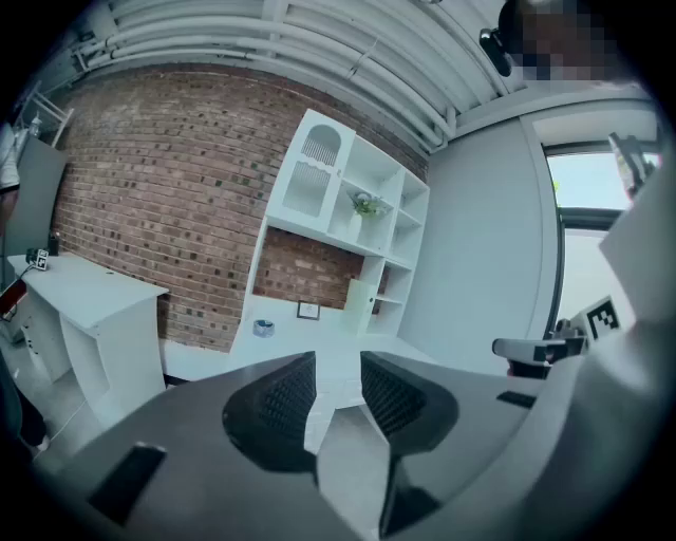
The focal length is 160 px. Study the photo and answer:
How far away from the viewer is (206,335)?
86.4cm

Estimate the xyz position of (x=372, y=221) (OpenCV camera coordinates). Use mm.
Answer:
(253, -369, 1132)

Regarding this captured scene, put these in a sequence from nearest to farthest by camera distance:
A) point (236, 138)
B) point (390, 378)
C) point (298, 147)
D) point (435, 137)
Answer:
1. point (390, 378)
2. point (298, 147)
3. point (236, 138)
4. point (435, 137)

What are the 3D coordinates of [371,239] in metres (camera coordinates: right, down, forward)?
(0.235, -0.227, 1.102)

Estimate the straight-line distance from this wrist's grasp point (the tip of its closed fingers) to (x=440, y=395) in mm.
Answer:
70

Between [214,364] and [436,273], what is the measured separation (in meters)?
1.834

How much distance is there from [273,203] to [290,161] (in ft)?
0.771

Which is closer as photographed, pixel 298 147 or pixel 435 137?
pixel 298 147

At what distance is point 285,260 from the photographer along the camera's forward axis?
1.033m

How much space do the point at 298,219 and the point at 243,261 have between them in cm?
50.0

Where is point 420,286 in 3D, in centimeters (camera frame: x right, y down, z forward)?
(74.5, 14.0, 133.7)

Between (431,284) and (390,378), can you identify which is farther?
(431,284)

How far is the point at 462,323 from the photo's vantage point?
3.147 feet

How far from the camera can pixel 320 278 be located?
1.150m

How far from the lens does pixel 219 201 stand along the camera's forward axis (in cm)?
81.7

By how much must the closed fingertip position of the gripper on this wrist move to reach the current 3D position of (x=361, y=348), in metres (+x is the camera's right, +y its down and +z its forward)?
(0.119, 0.356, 0.687)

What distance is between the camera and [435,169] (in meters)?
1.402

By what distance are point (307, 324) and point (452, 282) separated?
3.670ft

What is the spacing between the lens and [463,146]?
1.114m

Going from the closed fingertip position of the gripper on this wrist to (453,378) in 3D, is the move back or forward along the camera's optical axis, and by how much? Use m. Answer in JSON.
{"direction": "back", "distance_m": 0.052}

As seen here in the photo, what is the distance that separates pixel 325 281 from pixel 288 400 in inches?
43.16

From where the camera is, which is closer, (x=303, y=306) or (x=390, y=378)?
(x=390, y=378)

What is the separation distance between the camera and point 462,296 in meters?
1.008

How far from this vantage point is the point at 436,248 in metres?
1.277

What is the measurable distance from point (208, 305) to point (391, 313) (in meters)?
1.286

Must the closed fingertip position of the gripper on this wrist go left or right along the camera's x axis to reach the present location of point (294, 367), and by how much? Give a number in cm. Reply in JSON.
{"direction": "left", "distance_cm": 3.4}

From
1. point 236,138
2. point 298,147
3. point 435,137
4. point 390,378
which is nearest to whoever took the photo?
point 390,378
